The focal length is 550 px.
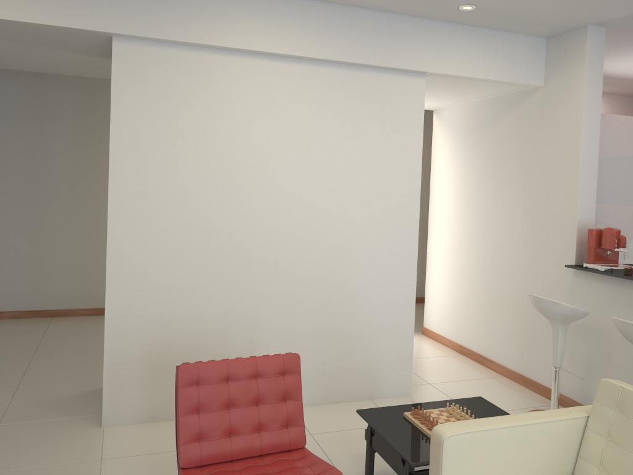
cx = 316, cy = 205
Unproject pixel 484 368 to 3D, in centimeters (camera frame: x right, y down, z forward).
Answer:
(171, 166, 556)

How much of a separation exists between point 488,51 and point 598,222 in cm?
179

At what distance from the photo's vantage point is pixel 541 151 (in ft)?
16.2

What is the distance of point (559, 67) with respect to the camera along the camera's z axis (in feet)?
15.7

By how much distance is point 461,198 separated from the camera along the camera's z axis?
6.10 metres

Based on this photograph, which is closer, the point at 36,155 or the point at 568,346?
the point at 568,346

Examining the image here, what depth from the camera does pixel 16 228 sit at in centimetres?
672

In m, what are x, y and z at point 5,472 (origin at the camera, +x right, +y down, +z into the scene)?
(-1.85, 1.59, 3.26)

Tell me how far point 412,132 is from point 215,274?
2004 mm

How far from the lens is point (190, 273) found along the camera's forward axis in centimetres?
405

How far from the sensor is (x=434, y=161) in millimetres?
6638

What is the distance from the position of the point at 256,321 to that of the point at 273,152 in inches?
51.6

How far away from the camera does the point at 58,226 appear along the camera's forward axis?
271 inches

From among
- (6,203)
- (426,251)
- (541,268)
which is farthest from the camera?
(426,251)

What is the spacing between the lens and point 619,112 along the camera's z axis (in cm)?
747

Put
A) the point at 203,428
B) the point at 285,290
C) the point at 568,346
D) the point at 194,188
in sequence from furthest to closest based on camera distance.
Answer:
the point at 568,346 → the point at 285,290 → the point at 194,188 → the point at 203,428

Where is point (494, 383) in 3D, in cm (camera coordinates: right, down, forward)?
(167, 167, 514)

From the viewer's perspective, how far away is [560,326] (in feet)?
13.7

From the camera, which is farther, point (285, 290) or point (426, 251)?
point (426, 251)

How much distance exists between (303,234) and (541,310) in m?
1.91

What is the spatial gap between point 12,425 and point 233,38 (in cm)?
318

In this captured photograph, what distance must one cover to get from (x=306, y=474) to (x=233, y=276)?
1789 millimetres

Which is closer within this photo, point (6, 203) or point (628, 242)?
point (628, 242)
